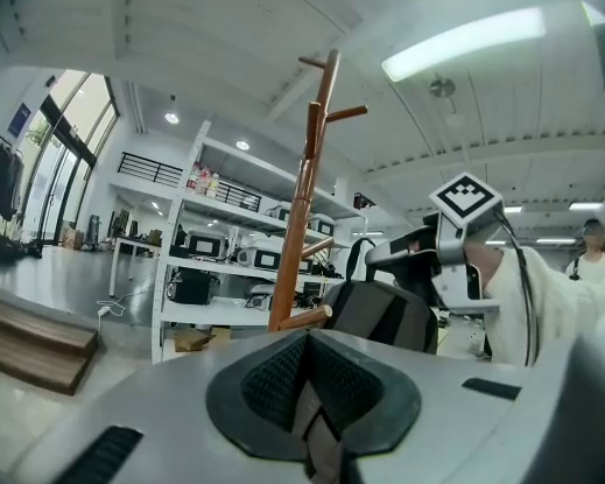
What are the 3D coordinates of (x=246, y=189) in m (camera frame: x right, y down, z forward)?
(-0.639, -0.603, 1.921)

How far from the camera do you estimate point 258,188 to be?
1855 millimetres

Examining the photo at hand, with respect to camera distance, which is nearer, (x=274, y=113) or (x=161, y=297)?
(x=161, y=297)

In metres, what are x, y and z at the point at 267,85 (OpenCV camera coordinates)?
(-0.381, -1.721, 1.548)

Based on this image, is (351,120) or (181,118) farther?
(181,118)

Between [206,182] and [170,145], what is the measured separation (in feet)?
23.05

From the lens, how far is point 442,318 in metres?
3.68

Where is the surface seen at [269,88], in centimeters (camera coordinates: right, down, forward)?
(-35.9, -171.0, 157.6)

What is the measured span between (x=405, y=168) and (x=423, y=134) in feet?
2.25

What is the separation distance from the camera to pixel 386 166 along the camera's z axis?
2649 mm

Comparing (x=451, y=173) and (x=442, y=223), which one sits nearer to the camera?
(x=442, y=223)

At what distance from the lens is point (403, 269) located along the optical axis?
0.23 metres

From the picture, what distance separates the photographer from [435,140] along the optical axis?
1.77 m

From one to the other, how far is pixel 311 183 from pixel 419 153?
2750mm

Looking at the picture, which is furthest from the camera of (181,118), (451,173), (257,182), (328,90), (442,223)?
(181,118)

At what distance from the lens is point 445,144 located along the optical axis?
1748 mm

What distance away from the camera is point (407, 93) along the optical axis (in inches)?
51.24

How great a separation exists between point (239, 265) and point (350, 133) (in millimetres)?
2156

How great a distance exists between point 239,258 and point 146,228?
7199 millimetres

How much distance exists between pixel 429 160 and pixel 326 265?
6.934 ft

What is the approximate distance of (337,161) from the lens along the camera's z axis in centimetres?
260.4

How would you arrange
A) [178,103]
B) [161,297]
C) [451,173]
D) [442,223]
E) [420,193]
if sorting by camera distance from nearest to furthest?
[442,223]
[161,297]
[451,173]
[420,193]
[178,103]

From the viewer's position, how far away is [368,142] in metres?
2.22
